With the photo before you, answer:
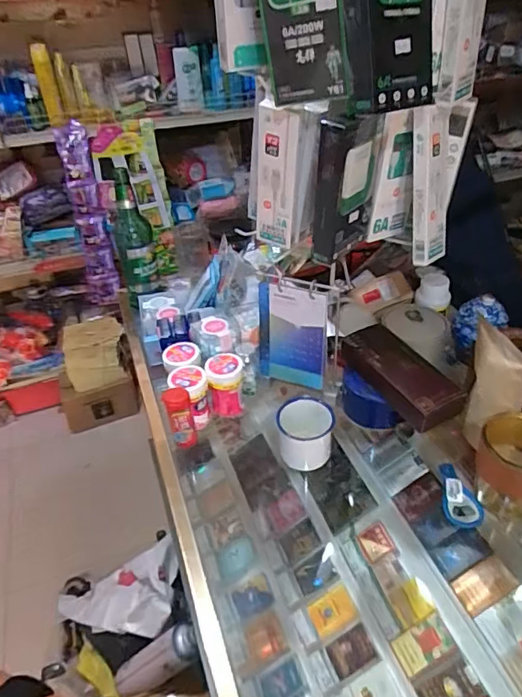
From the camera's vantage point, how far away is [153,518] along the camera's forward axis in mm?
1837

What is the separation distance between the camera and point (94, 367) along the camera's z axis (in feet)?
6.733

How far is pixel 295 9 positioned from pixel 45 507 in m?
1.878

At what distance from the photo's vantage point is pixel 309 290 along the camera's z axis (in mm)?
697

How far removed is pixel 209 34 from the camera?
1.742m

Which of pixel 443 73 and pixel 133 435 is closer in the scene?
pixel 443 73

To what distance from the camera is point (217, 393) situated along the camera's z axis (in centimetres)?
75.4

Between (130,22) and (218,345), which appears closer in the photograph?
(218,345)

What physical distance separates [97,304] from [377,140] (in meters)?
1.645

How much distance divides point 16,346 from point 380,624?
1.742 metres

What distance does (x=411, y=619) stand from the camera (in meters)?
0.806

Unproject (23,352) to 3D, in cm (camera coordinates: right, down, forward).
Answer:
(-92.1, 1.3, 206.6)

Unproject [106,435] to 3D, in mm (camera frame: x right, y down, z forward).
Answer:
(-609, 344, 2096)

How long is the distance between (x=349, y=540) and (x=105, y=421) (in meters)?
1.449

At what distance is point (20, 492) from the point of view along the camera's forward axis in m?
1.994

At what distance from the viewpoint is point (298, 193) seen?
684 millimetres

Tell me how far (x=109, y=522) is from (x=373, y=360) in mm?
1467

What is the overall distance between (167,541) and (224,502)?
0.345m

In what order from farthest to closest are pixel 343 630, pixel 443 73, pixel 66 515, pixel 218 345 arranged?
pixel 66 515 > pixel 343 630 > pixel 218 345 > pixel 443 73

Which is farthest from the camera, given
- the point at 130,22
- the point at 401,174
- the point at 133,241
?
the point at 130,22

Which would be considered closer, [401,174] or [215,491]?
[401,174]

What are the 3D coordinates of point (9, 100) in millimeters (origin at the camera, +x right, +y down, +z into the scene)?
(-821, -816, 1715)

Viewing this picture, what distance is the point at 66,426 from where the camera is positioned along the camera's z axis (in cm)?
213.6
